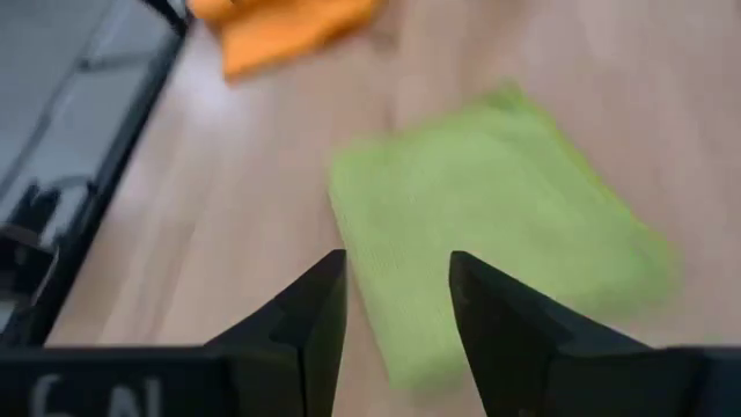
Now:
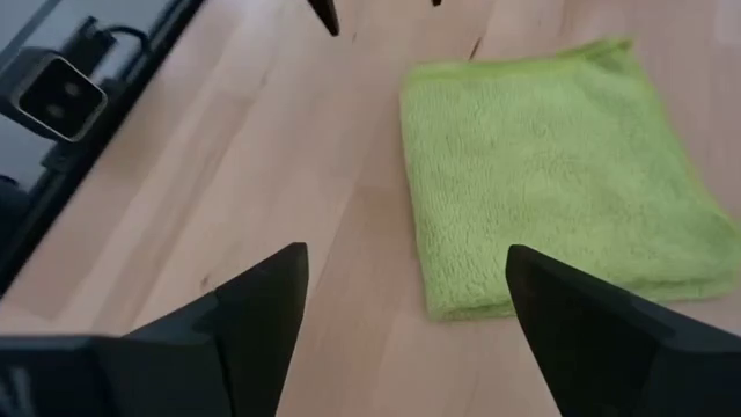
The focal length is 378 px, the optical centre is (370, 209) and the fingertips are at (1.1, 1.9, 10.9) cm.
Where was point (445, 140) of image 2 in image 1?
[376, 215]
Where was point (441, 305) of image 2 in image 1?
[402, 375]
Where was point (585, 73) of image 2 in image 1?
[490, 120]
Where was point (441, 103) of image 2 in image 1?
[366, 181]
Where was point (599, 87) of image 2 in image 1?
[505, 130]
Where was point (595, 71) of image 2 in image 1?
[499, 116]
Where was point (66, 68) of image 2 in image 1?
[13, 243]
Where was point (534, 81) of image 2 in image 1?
[446, 139]
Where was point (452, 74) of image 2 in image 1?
[369, 151]
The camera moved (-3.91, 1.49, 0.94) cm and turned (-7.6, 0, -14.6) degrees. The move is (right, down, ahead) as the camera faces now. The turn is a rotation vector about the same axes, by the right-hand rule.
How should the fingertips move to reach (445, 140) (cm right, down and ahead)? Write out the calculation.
Same point in image 1: (376, 215)
Lens distortion: small
With the camera's turn undone = (376, 215) rotated by (7.6, 0, 14.6) degrees = (381, 167)
Disparity in x = 381 − 445 = -64 px
Pixels from centre = 381 − 370 = 11 px
Depth = (focal length × move right − pixels from centre × move ahead) / disparity = (378 × (-3.91) − 11 × 0.94) / (-64) = (-1477.98 − 10.34) / (-64) = -1488.32 / (-64) = 23.3 cm
Right of the camera = (x − centre x) × depth / focal length = (445 − 370) × 23.3 / 378 = 4.6 cm
Down from the camera = (y − centre y) × depth / focal length = (140 − 209) × 23.3 / 378 = -4.3 cm
Offset = (right, down, depth) − fingertips = (4.6, -4.3, 23.3) − (1.1, 1.9, 10.9) = (3.5, -6.2, 12.4) cm
Is that point where the fingertips would close? no
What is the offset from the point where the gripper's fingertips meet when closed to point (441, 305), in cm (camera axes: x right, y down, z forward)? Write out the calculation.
Same point in image 1: (402, 375)
Lens distortion: small
With the camera's turn undone = (402, 375) rotated by (7.6, 0, 14.6) degrees = (366, 321)
Disparity in x = 366 − 441 = -75 px
Pixels from centre = 366 − 370 = -4 px
Depth = (focal length × move right − pixels from centre × move ahead) / disparity = (378 × (-3.91) − (-4) × 0.94) / (-75) = (-1477.98 − (-3.76)) / (-75) = -1474.22 / (-75) = 19.7 cm
Right of the camera = (x − centre x) × depth / focal length = (441 − 370) × 19.7 / 378 = 3.7 cm
Down from the camera = (y − centre y) × depth / focal length = (305 − 209) × 19.7 / 378 = 5.0 cm
Offset = (right, down, depth) − fingertips = (3.7, 5.0, 19.7) − (1.1, 1.9, 10.9) = (2.6, 3.1, 8.8) cm
Is that point where the fingertips would close? no
